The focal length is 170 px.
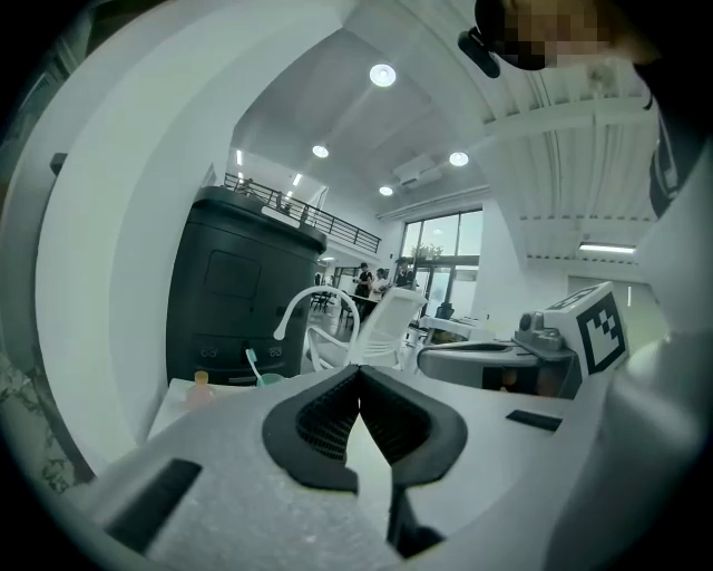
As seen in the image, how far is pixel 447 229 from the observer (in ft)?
17.344

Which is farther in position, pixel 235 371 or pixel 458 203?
pixel 458 203

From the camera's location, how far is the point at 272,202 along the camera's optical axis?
4.783 m

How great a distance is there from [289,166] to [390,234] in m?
4.620

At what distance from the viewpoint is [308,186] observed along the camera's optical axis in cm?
540.0

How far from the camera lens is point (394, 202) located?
20.482ft

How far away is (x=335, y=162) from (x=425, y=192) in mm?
3194

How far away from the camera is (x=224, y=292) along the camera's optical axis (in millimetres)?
422

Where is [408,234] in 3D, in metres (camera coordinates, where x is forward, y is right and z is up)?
(6.578, 2.089, 1.998)

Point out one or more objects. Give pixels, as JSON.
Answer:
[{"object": "bottle", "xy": [199, 385]}]

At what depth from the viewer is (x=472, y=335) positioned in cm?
143.7

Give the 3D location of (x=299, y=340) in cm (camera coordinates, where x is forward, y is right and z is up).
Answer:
(65.9, -24.2, -23.9)

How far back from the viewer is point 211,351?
398mm

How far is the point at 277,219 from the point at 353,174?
5.880 m

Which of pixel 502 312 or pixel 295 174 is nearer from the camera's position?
pixel 502 312

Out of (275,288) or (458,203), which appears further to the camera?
(458,203)

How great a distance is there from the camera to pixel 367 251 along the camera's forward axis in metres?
6.632

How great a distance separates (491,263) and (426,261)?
2.297 meters
